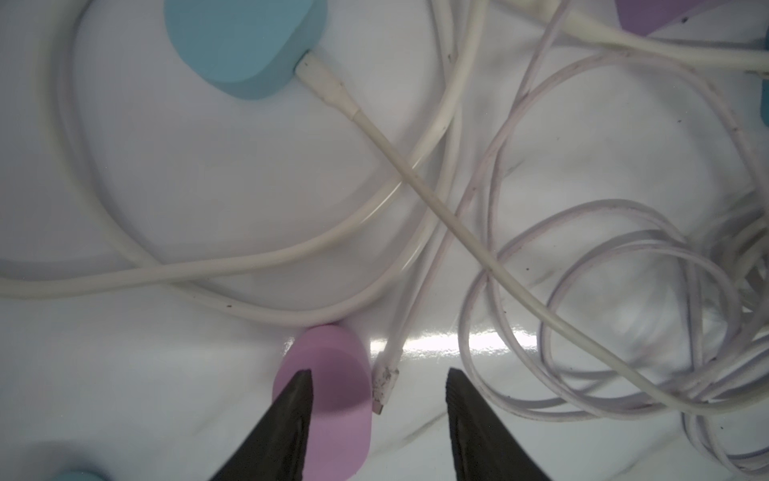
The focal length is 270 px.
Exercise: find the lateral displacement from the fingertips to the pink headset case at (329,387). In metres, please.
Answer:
left by 0.019 m
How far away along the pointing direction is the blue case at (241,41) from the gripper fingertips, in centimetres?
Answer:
4.0 cm
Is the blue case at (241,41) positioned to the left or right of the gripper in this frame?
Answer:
left
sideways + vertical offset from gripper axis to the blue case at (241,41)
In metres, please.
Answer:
left by 0.044 m, up by 0.100 m
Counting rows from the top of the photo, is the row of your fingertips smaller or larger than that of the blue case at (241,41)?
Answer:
larger
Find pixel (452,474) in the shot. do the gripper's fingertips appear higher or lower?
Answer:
higher
